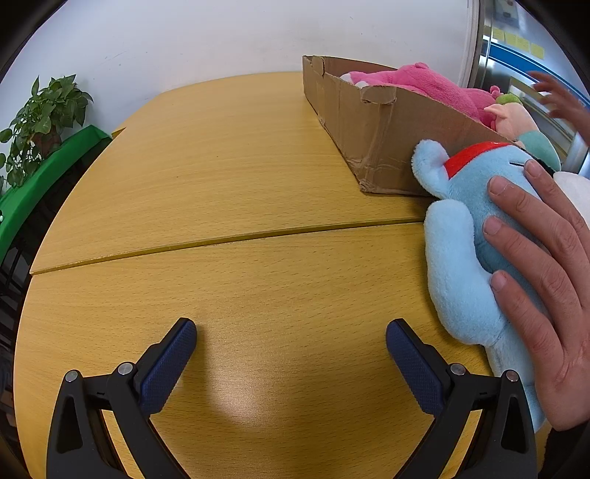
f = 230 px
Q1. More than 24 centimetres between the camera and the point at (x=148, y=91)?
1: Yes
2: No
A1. 1: Yes

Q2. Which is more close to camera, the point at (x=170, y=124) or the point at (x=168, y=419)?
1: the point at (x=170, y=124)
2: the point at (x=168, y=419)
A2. 2: the point at (x=168, y=419)

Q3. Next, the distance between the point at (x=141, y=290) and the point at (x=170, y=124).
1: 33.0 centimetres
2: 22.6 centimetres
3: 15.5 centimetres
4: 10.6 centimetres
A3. 1: 33.0 centimetres

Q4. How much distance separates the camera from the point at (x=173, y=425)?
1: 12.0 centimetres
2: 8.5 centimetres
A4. 2: 8.5 centimetres

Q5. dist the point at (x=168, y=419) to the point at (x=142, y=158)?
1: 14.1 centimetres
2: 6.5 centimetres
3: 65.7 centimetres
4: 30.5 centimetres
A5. 4: 30.5 centimetres

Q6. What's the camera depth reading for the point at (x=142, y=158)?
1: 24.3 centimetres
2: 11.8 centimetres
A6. 1: 24.3 centimetres

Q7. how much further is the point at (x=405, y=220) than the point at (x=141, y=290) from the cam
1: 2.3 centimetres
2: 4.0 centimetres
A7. 2: 4.0 centimetres

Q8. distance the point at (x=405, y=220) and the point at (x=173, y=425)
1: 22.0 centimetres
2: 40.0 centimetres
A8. 1: 22.0 centimetres

